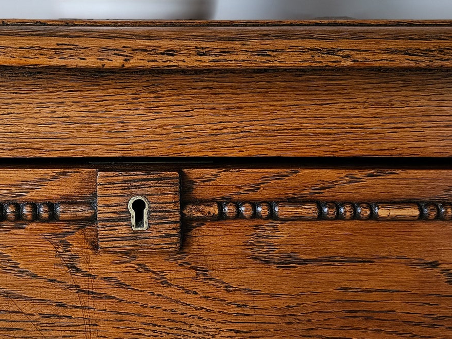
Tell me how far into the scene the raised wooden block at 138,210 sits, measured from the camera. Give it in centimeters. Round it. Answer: 51
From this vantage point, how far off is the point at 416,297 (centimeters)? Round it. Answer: 51
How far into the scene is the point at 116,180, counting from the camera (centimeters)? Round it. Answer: 51
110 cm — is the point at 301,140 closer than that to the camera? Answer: Yes.
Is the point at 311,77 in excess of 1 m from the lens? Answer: No.
